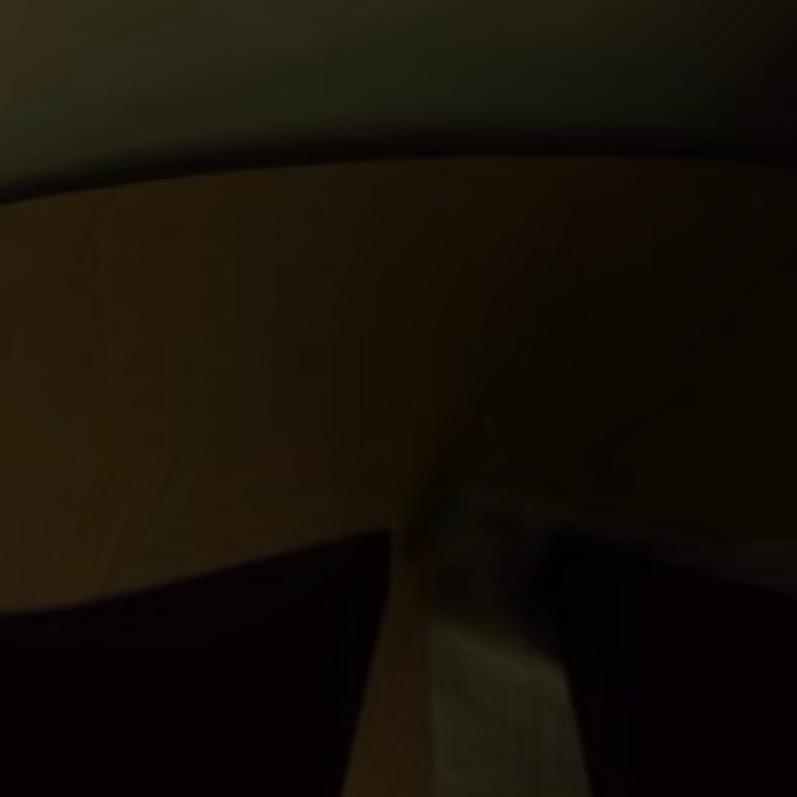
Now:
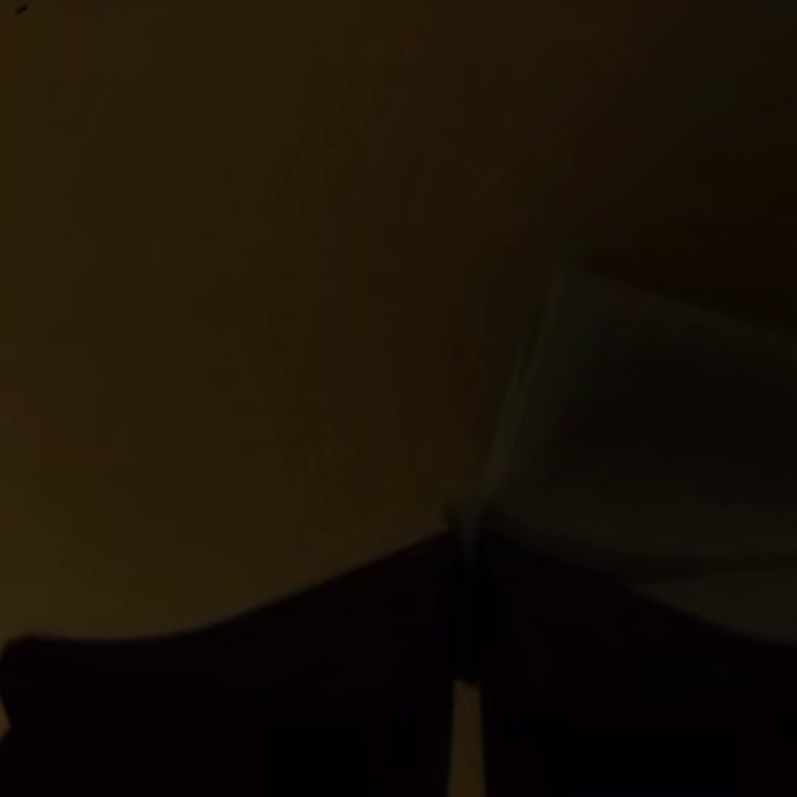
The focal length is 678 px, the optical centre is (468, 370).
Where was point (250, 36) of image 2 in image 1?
[29, 378]
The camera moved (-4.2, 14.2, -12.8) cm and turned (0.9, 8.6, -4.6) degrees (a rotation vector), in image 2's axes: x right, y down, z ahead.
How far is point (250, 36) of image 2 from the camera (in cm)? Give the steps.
Match in image 1: (29, 378)
Lens distortion: too large to triangulate
Depth ≈ 26.1 cm
